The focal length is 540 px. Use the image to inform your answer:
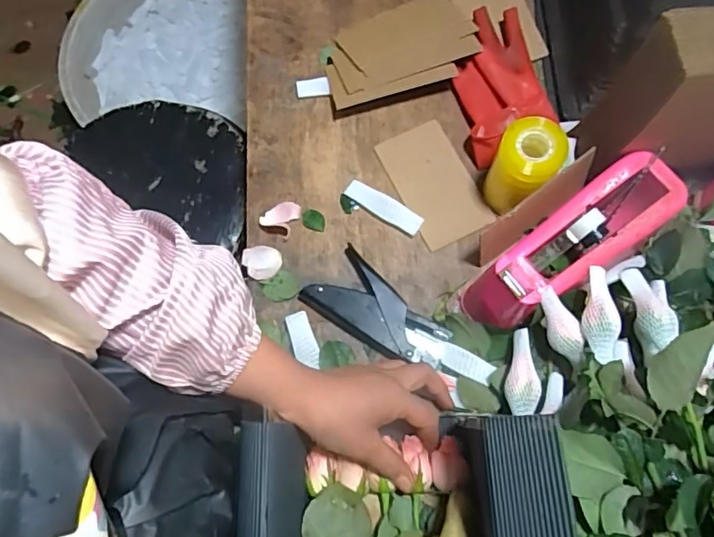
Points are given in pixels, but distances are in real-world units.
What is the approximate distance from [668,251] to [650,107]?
0.537ft

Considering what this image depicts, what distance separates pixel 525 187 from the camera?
0.506 meters

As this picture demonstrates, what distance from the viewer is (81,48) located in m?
1.242

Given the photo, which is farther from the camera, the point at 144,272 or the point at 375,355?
the point at 375,355

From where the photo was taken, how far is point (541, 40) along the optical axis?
0.615m

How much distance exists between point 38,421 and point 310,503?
1.008 ft

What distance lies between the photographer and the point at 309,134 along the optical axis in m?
0.619

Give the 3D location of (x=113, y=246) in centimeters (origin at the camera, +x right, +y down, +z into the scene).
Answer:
(-14.8, -1.4, 32.9)

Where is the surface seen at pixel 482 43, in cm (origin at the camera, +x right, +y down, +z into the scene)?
(13.9, -24.9, 59.8)

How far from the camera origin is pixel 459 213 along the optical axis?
578 millimetres

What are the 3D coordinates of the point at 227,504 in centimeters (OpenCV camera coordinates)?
(-8.9, 16.1, 37.0)

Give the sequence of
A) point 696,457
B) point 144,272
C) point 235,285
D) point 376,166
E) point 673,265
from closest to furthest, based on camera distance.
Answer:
point 144,272 < point 235,285 < point 696,457 < point 673,265 < point 376,166

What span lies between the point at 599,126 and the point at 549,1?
0.673 ft

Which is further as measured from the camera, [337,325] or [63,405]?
[337,325]

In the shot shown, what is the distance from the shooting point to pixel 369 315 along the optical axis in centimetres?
53.7

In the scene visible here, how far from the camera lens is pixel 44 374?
20.0 cm

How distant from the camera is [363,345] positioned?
1.811 feet

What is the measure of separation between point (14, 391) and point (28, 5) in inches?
78.25

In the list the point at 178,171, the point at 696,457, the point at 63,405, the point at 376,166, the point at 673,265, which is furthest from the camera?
the point at 178,171

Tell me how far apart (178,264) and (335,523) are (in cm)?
24.7

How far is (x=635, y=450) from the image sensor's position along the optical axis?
0.424 metres

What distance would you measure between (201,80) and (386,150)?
81.8cm

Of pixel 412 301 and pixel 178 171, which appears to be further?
pixel 178 171
